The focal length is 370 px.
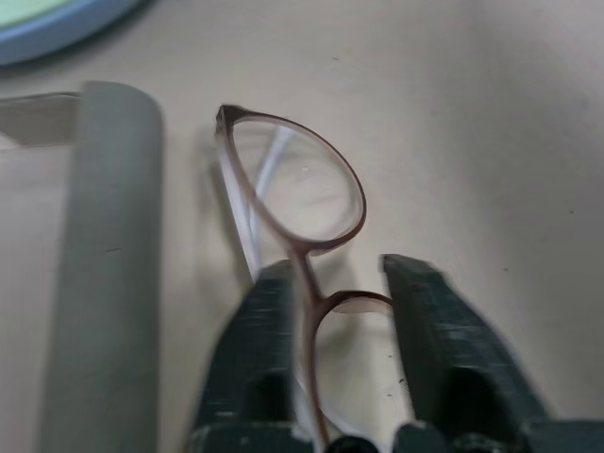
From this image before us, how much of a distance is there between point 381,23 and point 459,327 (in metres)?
0.147

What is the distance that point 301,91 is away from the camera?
155mm

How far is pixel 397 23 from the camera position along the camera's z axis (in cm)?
16.5

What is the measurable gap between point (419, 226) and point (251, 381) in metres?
0.091

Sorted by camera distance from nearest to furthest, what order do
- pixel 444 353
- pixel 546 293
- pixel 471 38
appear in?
pixel 444 353, pixel 546 293, pixel 471 38

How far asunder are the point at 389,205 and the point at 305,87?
0.062m

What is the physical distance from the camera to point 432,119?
0.482 feet

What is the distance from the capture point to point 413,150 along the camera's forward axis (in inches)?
5.59

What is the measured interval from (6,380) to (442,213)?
157 mm

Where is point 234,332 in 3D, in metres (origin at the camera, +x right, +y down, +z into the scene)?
(-0.013, 0.020, 0.070)

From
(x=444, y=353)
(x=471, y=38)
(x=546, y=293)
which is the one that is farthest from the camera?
(x=471, y=38)

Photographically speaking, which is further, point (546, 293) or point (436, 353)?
point (546, 293)

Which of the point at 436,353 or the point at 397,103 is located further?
the point at 397,103

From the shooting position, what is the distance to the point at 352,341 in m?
0.119

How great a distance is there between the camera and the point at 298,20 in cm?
16.9

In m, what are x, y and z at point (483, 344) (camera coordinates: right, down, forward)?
(0.033, 0.021, 0.067)

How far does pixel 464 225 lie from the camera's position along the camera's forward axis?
134 millimetres

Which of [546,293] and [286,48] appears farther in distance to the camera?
[286,48]

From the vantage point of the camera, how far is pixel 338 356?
0.116 metres

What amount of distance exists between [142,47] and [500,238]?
0.554 feet

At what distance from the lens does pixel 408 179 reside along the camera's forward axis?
5.44 inches

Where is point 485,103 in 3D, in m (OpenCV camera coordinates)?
(0.075, -0.051, 0.151)

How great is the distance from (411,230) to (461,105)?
0.060 metres
